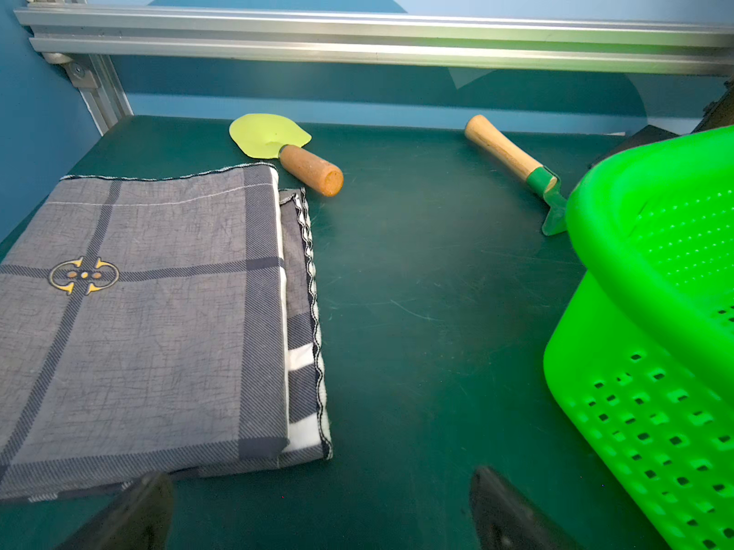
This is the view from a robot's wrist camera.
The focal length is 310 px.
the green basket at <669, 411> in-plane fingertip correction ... right: 117 mm, then up: 4 mm
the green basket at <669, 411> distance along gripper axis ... 12 mm
